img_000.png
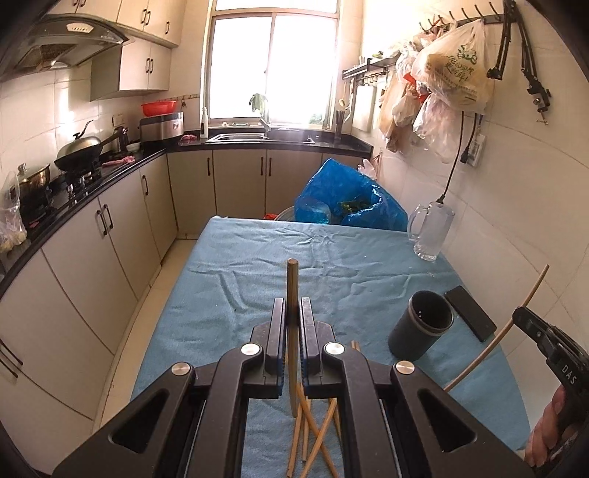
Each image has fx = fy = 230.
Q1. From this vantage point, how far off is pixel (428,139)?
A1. Around 627 mm.

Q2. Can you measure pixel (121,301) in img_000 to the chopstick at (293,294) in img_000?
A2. Looks like 1245 mm.

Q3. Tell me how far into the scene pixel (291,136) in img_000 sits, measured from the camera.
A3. 1443 mm, roughly.

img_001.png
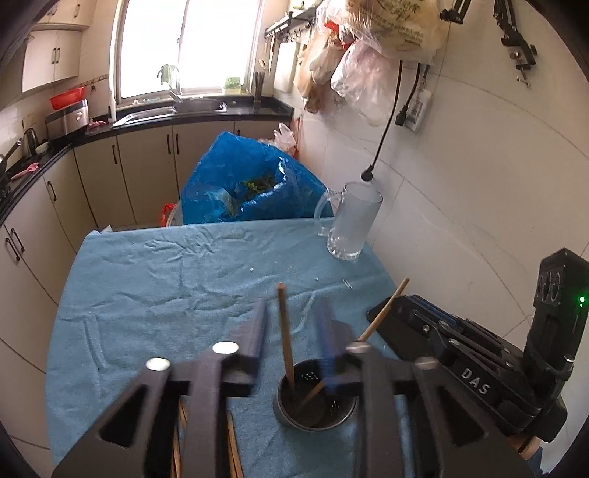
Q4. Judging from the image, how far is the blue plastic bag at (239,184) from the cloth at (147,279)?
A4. I'd say 477 mm.

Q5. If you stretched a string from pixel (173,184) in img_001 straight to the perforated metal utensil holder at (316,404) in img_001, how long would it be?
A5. It comes to 1436 mm.

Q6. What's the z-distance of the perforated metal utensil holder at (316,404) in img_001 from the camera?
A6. Its depth is about 233 mm.

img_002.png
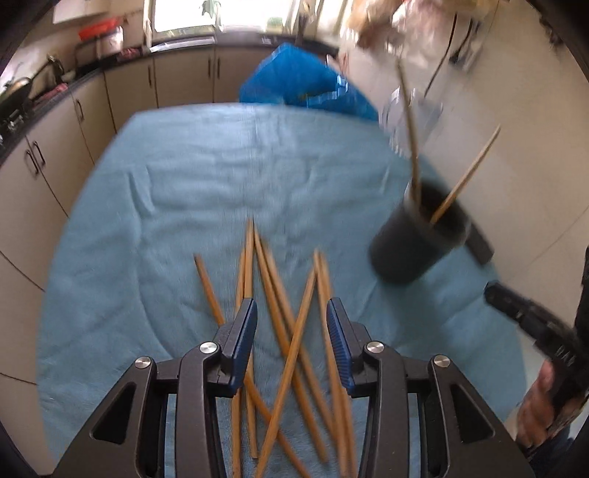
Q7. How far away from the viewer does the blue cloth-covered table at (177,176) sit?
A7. Somewhere near 273 mm.

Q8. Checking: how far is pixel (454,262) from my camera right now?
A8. Depth: 288 mm.

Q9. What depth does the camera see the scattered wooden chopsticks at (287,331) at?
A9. Estimated at 194 mm.

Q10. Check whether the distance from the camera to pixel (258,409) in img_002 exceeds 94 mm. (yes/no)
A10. yes

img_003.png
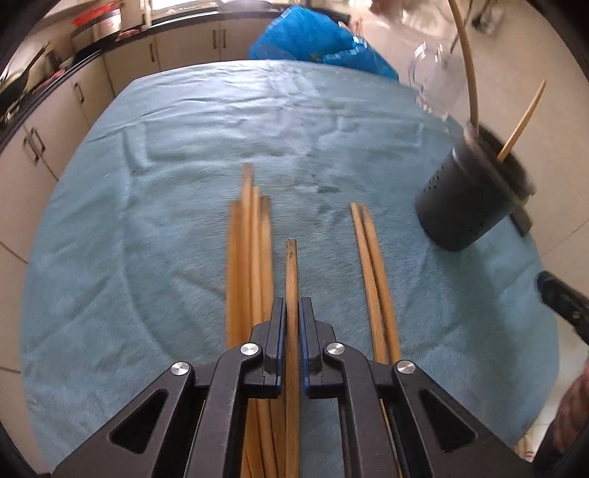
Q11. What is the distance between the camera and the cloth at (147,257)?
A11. Estimated at 137 mm.

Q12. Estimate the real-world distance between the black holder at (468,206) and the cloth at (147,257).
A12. Roughly 241 mm.

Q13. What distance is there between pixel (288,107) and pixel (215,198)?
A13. That's roughly 165 mm.

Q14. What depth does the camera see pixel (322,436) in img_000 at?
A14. Approximately 205 mm.

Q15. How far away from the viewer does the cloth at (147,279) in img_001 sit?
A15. Its depth is about 356 mm.

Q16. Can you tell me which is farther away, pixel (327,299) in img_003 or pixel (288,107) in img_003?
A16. Pixel (288,107) in img_003 is deeper.

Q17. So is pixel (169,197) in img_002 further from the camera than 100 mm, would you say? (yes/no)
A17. yes

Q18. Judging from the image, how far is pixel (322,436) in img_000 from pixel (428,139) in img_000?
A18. approx 867 mm

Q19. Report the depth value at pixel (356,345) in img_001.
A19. Depth: 83 mm.

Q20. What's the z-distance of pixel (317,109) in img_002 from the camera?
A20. About 509 mm from the camera.

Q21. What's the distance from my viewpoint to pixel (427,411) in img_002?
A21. It's roughly 49 mm from the lens.

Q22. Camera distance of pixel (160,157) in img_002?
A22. About 290 mm.

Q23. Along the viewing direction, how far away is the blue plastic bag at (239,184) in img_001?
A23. Roughly 736 mm from the viewpoint.

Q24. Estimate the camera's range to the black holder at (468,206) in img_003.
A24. It's roughly 133 mm from the lens.

